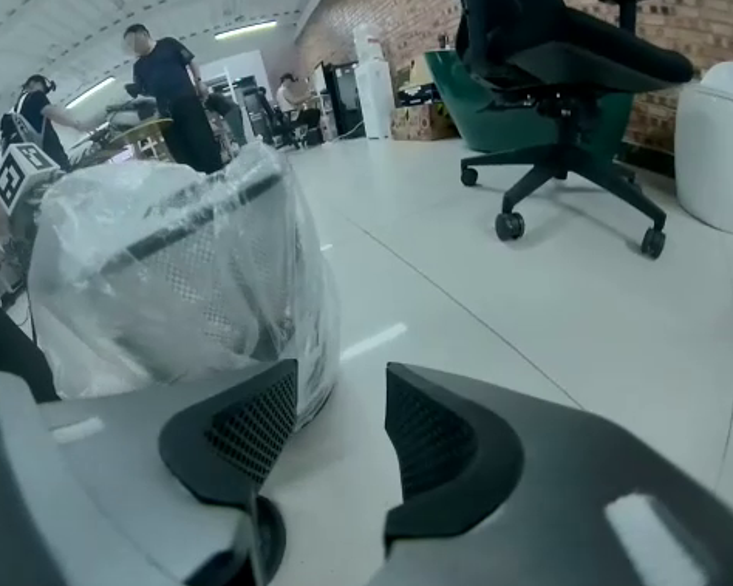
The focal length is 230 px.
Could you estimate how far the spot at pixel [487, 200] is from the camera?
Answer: 26.1 in
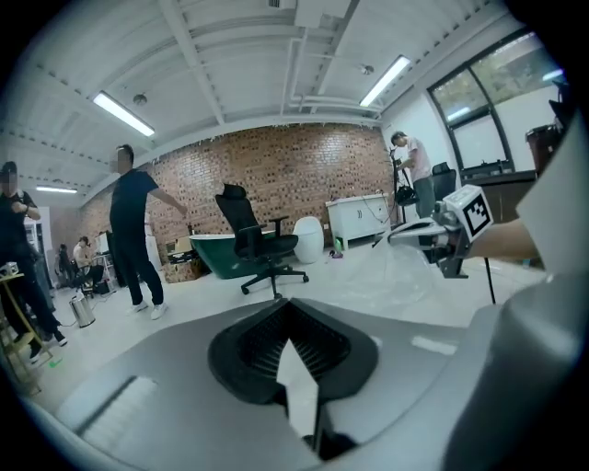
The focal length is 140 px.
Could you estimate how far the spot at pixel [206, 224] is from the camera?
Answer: 87.6 in
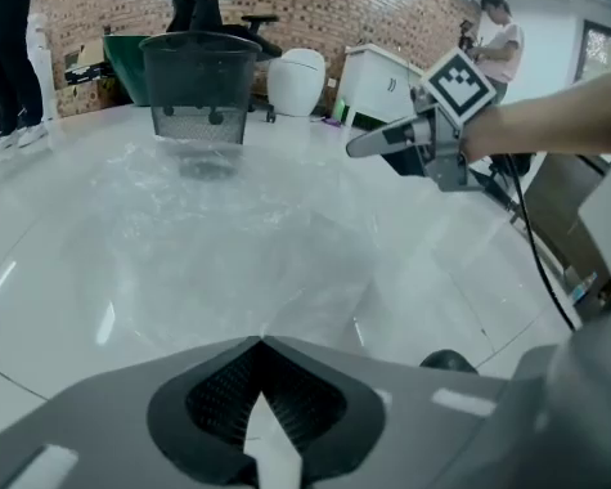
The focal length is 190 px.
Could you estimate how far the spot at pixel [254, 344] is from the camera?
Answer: 3.8 in
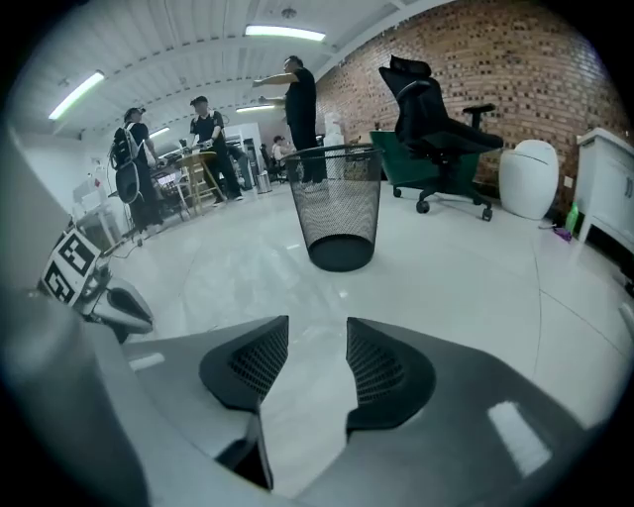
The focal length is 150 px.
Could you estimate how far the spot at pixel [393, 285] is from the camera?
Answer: 11.7 in
